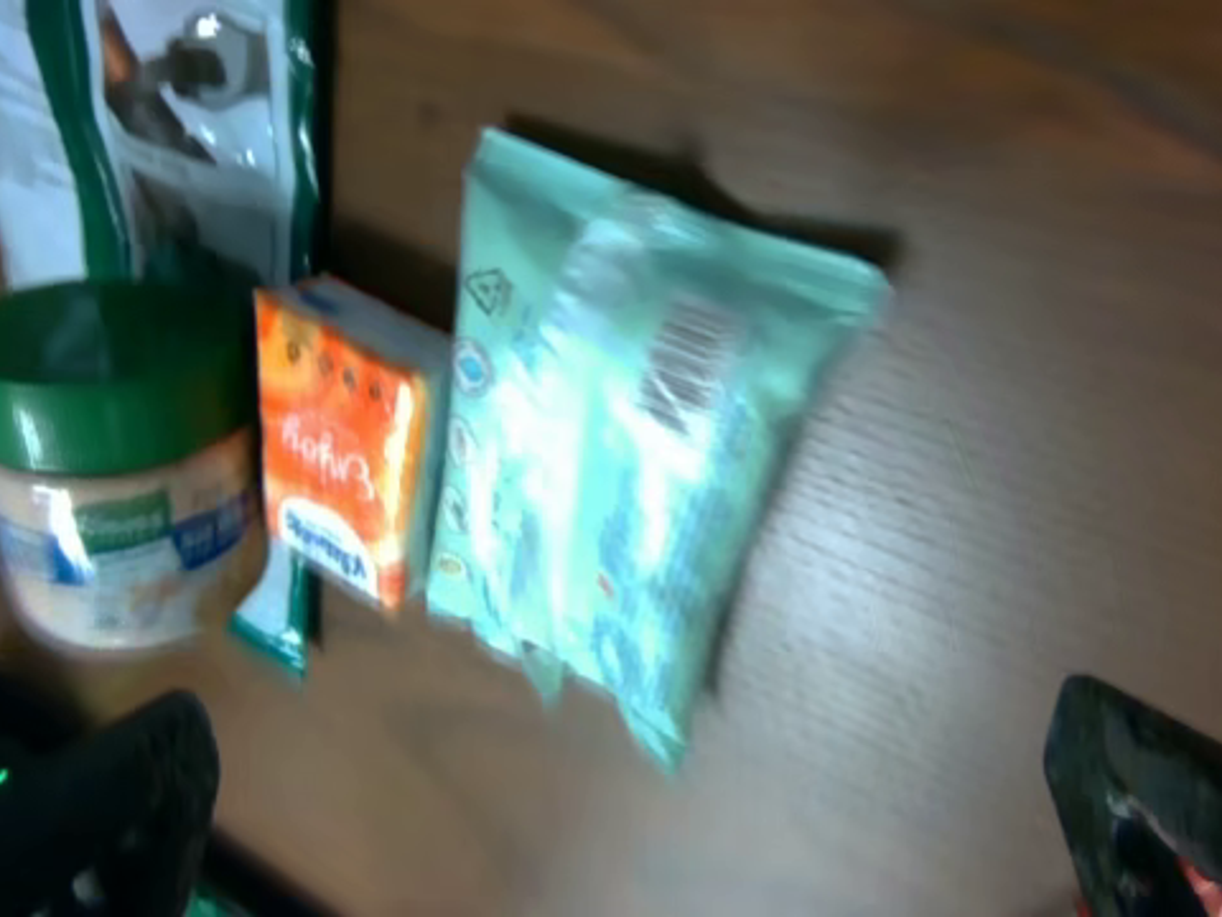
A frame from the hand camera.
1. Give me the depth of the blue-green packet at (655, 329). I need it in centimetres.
I'd say 15.5 cm.
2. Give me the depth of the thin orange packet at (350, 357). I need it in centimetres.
I'd say 18.7 cm.
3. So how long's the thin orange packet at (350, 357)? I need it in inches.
It's about 3.2 in long.
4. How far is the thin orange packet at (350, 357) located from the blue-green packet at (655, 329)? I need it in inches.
Somewhere around 3.0 in.
